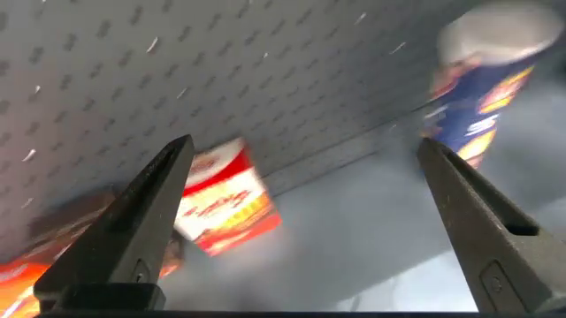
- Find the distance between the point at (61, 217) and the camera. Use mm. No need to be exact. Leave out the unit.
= 293
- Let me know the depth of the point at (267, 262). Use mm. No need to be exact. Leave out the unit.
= 376
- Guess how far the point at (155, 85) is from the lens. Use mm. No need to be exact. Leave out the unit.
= 252
